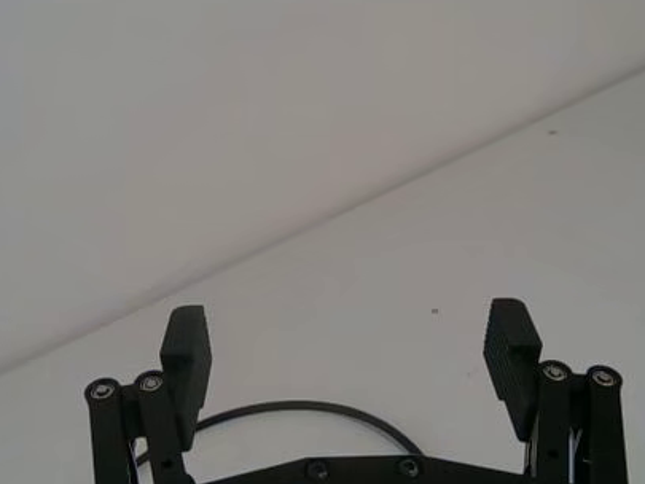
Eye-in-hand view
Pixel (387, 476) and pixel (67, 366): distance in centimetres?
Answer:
41.6cm or so.
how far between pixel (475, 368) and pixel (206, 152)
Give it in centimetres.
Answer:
26.2cm or so.
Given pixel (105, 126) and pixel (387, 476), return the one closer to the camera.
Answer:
Pixel (387, 476) is closest.
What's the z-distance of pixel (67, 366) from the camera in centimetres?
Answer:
47.0cm from the camera.
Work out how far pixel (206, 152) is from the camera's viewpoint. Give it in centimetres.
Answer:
Roughly 49.8cm.
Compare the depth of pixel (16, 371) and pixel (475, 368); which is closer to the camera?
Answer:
Pixel (475, 368) is nearer the lens.
